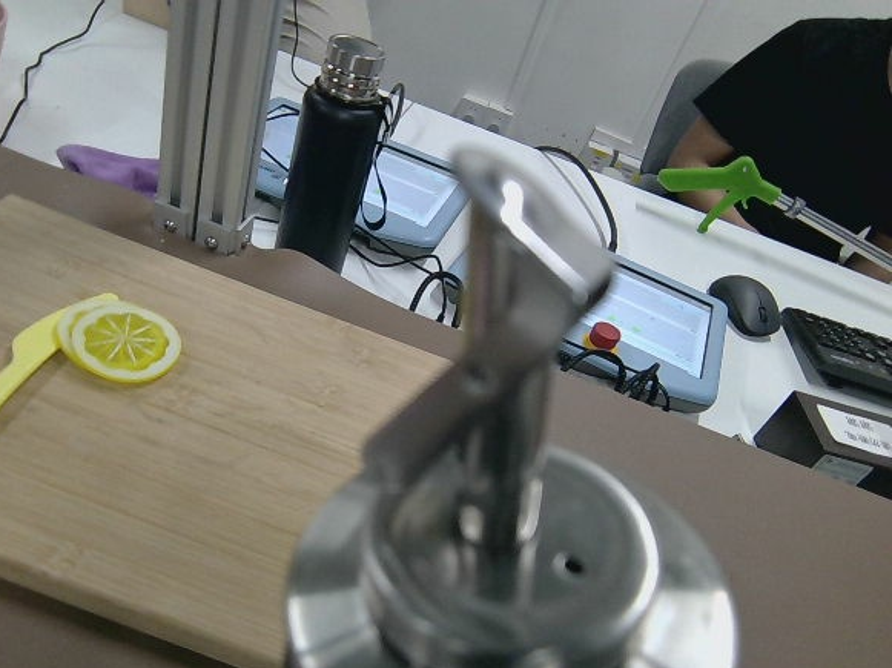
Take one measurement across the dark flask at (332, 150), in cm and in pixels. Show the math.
Physical size ≈ 6.9 cm
Edge pixels: (295, 140), (372, 161)
Size in the image = √((372 - 295)² + (161 - 140)²) = 80 px
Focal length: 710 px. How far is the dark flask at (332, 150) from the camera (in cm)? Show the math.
Distance = focal length · physical size / size in the image = 710 · 6.9 / 80 = 61.2 cm
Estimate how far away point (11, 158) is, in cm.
54.3
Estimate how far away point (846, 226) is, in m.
1.301
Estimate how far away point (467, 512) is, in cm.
15.8
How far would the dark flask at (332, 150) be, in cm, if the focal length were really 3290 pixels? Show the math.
Distance = focal length · physical size / size in the image = 3290 · 6.9 / 80 = 283.8 cm
